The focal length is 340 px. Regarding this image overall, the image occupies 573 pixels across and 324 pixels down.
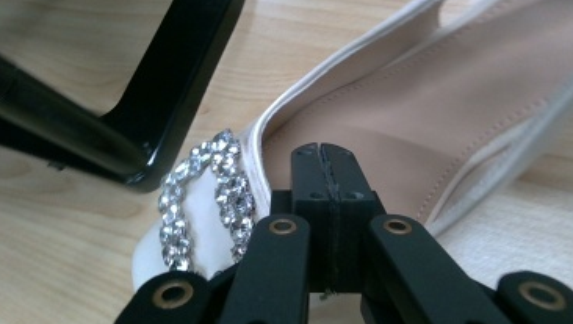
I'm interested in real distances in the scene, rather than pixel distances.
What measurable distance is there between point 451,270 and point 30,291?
190mm

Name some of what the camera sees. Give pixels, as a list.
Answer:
- buckle (204, 194)

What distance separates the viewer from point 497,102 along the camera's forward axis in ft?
0.413

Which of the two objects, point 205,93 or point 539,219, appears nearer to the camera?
point 539,219

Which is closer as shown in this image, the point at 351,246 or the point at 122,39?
the point at 351,246

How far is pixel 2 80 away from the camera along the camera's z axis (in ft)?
0.328

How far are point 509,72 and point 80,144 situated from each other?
0.551ft

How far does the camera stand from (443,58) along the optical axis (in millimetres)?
144

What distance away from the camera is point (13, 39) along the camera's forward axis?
0.795 feet

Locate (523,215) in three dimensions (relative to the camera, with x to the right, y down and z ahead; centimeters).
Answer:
(8.6, 1.9, 12.1)

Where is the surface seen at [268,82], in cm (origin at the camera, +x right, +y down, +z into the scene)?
(-0.9, -4.1, 17.2)

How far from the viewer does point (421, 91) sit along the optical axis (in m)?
0.142

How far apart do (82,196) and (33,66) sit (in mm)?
114

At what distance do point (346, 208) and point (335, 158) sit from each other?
2.5 centimetres

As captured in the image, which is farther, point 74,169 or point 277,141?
point 74,169

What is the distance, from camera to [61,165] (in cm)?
18.0

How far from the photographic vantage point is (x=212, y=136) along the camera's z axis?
16.9 cm

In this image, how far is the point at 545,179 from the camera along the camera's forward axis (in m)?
0.124
